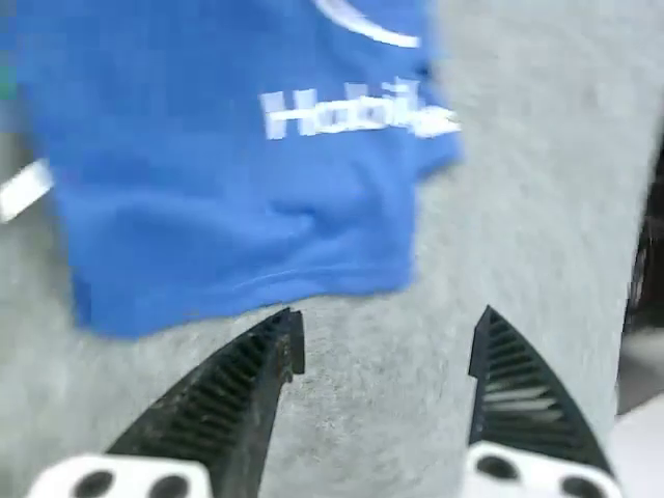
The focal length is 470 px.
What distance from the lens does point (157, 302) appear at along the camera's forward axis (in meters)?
0.216

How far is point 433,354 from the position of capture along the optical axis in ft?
0.978

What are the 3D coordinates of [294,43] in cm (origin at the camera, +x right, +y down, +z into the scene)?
(-1.4, -8.8, 20.7)

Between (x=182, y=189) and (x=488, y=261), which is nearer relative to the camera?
(x=182, y=189)

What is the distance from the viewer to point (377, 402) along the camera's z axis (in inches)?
11.39

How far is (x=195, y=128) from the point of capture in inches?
7.91

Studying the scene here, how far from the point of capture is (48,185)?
185 mm

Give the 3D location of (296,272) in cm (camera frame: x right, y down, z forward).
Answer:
(-1.5, 1.5, 24.0)

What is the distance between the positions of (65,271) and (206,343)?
0.072 metres

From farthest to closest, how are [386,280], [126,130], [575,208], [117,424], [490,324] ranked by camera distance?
[575,208] > [386,280] > [117,424] > [126,130] > [490,324]

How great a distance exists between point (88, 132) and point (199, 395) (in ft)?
0.446

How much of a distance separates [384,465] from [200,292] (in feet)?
0.582

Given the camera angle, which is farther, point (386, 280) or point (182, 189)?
point (386, 280)

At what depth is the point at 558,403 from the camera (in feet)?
0.298

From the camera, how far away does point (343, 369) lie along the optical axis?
0.890 feet

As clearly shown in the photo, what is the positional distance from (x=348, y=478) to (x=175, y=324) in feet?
0.519

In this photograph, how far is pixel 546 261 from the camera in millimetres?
318

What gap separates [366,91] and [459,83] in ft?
0.183

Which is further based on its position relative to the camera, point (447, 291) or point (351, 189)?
point (447, 291)

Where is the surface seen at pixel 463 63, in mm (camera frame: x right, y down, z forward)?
(72, -94, 247)

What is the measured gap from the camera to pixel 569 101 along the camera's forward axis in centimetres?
28.5

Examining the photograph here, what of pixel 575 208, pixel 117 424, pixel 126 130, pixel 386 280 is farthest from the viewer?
pixel 575 208

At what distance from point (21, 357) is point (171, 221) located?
84mm
